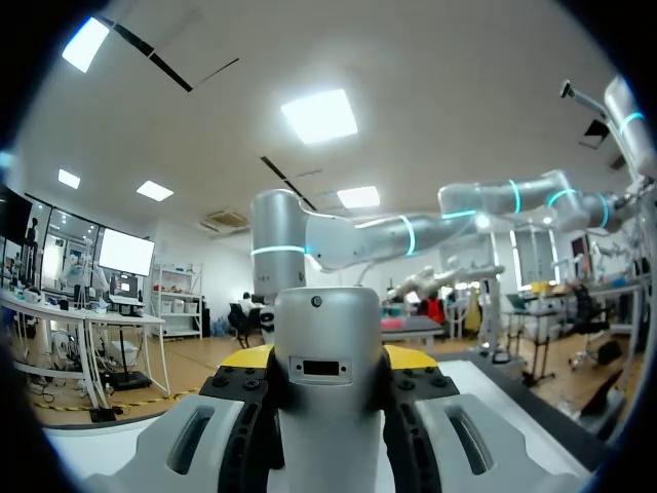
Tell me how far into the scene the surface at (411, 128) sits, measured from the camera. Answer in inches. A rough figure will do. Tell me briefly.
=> Along the camera's viewing axis, the surface at (411, 128) is 76 inches out.
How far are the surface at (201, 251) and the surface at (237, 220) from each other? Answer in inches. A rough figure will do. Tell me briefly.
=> From the surface at (201, 251) to the surface at (237, 220) it is 56 inches.
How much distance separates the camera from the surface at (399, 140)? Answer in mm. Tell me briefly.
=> The distance between the lens and the surface at (399, 140) is 2141 millimeters.
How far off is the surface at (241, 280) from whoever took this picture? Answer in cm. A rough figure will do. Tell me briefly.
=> In camera coordinates, the surface at (241, 280) has a depth of 555 centimeters.
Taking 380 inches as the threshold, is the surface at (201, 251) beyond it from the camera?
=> No.
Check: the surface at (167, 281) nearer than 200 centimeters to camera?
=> No.
